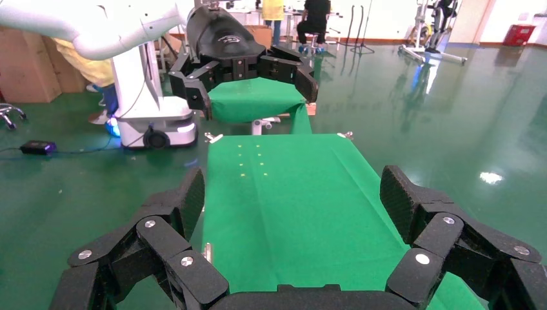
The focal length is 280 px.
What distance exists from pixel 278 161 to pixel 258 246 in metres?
0.389

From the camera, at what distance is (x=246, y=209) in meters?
0.842

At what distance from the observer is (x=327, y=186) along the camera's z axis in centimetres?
91.8

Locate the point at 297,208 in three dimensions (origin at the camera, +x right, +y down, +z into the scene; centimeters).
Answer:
(6.6, 15.0, 83.6)

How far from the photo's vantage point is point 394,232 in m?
0.749

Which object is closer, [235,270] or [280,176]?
[235,270]

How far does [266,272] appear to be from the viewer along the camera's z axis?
2.169ft

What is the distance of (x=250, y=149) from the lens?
43.97 inches

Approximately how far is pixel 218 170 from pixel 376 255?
58.4 cm

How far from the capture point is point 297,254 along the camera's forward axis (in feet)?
2.299

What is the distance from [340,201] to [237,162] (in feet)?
1.326

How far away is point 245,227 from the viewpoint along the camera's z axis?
783 mm

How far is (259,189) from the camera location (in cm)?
91.7

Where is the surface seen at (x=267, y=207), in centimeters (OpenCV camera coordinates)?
(-2.4, 14.9, 84.7)

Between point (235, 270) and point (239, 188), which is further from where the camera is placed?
point (239, 188)

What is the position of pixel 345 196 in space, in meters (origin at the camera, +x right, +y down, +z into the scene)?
(0.217, 0.118, 0.874)

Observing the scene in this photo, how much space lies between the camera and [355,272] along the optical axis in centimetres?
65.2

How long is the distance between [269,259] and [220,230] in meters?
0.168

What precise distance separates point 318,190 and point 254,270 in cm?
34.3

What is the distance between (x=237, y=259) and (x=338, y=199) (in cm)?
35.4
